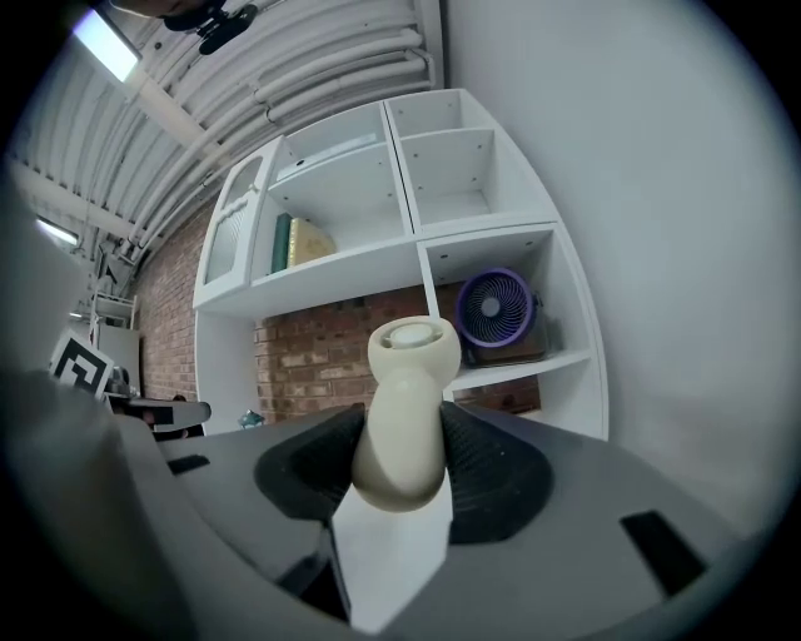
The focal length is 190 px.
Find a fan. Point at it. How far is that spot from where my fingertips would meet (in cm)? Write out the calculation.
Where the fingertips would meet: at (391, 402), depth ≈ 10.7 cm
Fan: at (496, 306), depth ≈ 33.1 cm
Forward = object depth − fingertip depth = 33.1 − 10.7 = 22.4 cm
Right of the fingertips ≈ 18.0 cm
Down from the fingertips ≈ -6.6 cm
Straight-line distance = √(forward² + right² + down²) = √(22.4² + 18.0² + (-6.6)²) = 29.5 cm
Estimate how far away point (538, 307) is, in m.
0.299
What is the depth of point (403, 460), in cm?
7.1
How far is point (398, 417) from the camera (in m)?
0.085
